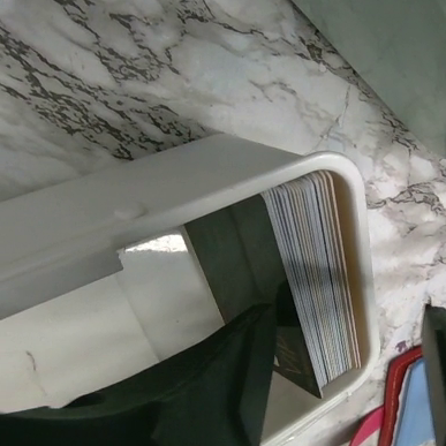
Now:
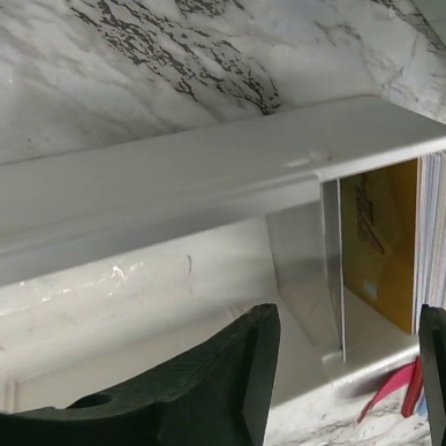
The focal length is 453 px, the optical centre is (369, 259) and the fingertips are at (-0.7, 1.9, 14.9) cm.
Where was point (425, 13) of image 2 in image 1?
[354, 65]
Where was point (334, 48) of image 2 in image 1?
[271, 104]
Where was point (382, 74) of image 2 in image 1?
[319, 124]
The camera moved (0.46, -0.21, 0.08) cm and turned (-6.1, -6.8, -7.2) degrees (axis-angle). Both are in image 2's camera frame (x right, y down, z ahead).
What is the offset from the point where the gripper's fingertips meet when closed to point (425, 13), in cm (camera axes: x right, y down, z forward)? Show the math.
In image 1: (354, 65)
Lens distortion: small, but there's too little parallax to triangulate reliably
Depth by eye ≈ 16.3 cm
Right of the camera = (x − centre x) × depth ÷ focal length = (425 − 369) × 16.3 ÷ 453 = 2.0 cm
Down from the camera = (y − centre y) × depth ÷ focal length = (13 − 259) × 16.3 ÷ 453 = -8.9 cm
From the fingertips = (right, down, depth) − fingertips = (2.0, -8.9, 16.3) − (-0.7, 1.9, 14.9) = (2.7, -10.8, 1.4) cm
Between the fingers? no
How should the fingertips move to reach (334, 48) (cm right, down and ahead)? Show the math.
In image 1: (271, 104)
Lens distortion: small
Without the rotation = (271, 104) rotated by (6.1, 6.8, 7.2) degrees = (347, 43)
Shift in x = 347 − 334 = 13 px
Pixels from centre = 347 − 369 = -22 px
Depth = (focal length × move right − pixels from centre × move ahead) ÷ shift = (453 × 0.46 − (-22) × 0.08) ÷ 13 = (208.38 − (-1.76)) ÷ 13 = 210.14 ÷ 13 = 16.2 cm
Right of the camera = (x − centre x) × depth ÷ focal length = (334 − 369) × 16.2 ÷ 453 = -1.3 cm
Down from the camera = (y − centre y) × depth ÷ focal length = (48 − 259) × 16.2 ÷ 453 = -7.5 cm
From the fingertips = (right, down, depth) − fingertips = (-1.3, -7.5, 16.2) − (-0.7, 1.9, 14.9) = (-0.6, -9.4, 1.3) cm
Between the fingers? no
